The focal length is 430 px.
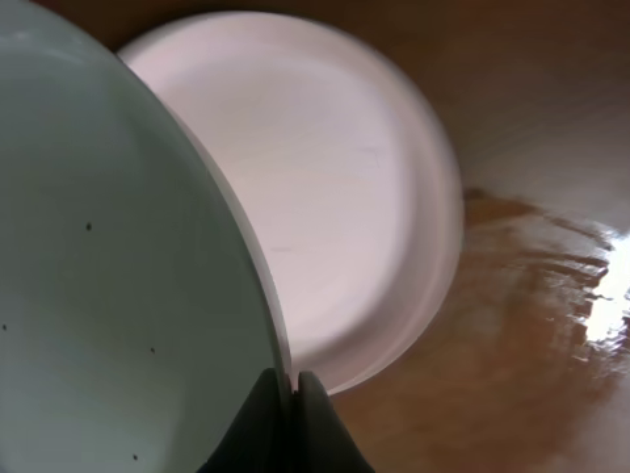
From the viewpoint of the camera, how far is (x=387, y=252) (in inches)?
8.80

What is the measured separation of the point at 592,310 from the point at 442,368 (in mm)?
83

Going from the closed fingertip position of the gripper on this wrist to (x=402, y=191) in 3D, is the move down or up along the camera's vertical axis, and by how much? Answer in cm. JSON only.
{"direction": "up", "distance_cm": 5.7}

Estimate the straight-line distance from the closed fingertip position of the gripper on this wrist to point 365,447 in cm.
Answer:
19.4

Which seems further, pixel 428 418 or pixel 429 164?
pixel 428 418

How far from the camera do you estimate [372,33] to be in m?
0.199

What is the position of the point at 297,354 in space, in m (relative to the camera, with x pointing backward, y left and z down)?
(-0.239, 0.010, 0.066)

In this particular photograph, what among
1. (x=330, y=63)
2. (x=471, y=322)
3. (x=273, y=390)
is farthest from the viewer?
(x=471, y=322)

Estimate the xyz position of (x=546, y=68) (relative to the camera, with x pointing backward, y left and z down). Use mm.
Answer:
(-201, -106, -77)

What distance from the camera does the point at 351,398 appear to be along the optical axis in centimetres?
25.2

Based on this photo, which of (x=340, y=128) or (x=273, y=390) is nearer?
(x=273, y=390)

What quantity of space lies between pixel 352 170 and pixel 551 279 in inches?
4.68

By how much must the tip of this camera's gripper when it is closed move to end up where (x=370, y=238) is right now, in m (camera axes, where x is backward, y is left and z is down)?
(-0.127, -0.035, -0.033)

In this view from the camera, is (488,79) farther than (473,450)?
No

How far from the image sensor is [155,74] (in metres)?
0.196

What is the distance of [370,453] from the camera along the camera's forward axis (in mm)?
262

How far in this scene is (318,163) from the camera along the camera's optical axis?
21.2cm

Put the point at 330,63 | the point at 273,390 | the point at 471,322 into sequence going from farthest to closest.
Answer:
the point at 471,322
the point at 330,63
the point at 273,390

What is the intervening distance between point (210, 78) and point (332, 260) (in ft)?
0.358

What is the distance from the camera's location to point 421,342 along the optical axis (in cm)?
24.0

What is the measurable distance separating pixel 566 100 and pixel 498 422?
17.8 centimetres

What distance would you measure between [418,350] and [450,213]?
7.9 centimetres

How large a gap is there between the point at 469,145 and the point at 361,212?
6.1 cm

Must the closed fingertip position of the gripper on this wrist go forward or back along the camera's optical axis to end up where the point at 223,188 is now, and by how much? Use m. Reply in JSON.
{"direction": "forward", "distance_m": 0.117}

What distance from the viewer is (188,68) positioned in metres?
0.197

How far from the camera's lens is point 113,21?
0.656 feet

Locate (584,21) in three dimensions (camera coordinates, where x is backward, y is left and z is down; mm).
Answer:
(-195, -119, -95)
